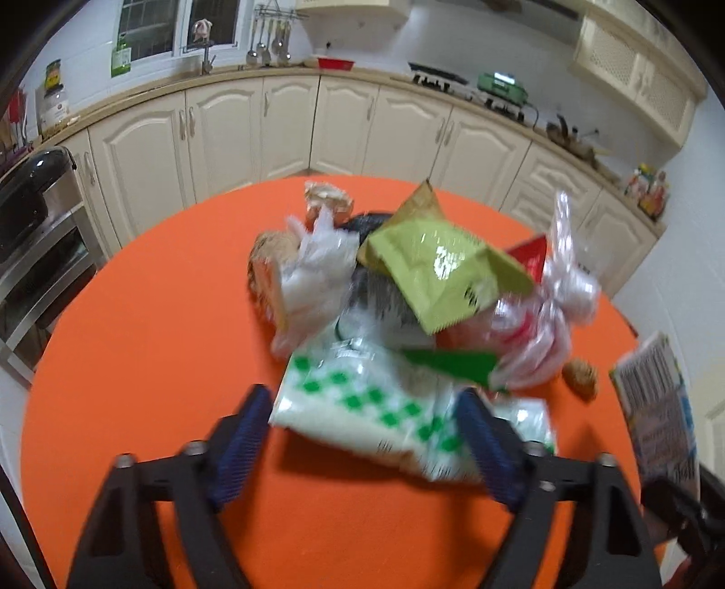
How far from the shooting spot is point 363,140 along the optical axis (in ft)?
4.455

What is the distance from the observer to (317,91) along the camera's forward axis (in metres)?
1.219

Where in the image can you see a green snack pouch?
(435, 267)

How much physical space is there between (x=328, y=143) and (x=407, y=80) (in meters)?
0.607

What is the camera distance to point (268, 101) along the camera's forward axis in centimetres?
102.1

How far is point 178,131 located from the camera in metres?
0.753

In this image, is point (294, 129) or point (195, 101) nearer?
point (195, 101)

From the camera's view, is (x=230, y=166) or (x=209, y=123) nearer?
(x=209, y=123)

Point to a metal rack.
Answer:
(47, 240)

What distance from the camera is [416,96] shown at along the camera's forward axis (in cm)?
105.0

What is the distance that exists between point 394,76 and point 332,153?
632 mm

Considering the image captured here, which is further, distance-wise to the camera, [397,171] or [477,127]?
[397,171]

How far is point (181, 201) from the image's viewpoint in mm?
982

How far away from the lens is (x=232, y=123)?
0.950 metres

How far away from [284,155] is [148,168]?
807mm

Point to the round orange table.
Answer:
[136,344]

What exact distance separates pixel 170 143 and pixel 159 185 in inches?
6.88

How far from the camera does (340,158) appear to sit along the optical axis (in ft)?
4.935

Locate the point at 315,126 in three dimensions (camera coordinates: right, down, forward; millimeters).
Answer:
(-283, -1161, 1416)

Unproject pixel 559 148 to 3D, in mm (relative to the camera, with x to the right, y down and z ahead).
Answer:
(860, -754, 865)
